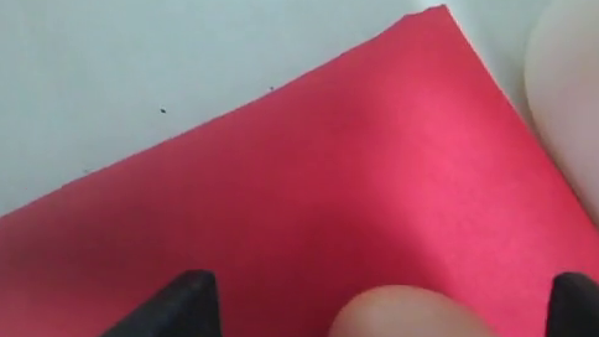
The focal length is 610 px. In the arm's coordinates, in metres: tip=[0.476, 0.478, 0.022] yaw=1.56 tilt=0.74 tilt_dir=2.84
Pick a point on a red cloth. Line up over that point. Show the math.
Red cloth: pixel (387, 169)
Going straight down, the gripper lands at: (367, 321)
Error right in the image ≈ 0.010 m
Error up in the image ≈ 0.041 m
Image right, in the arm's axes = (cos(yaw), sin(yaw)) = (cos(1.56), sin(1.56)) = (0.011, 1.000)
Image up, in the arm's axes = (-sin(yaw), cos(yaw)) = (-1.000, 0.011)
Move = error right × image right + error up × image up = 0.010 × (0.011, 1.000) + 0.041 × (-1.000, 0.011) = (-0.041, 0.010) m
Target = tip + move = (0.476, 0.478) + (-0.041, 0.010) = (0.435, 0.488) m
Length of the move = √((-0.041)² + 0.010²) = 0.042 m
Lined up to begin with (within 0.02 m)? 0.042 ≥ 0.02, so no
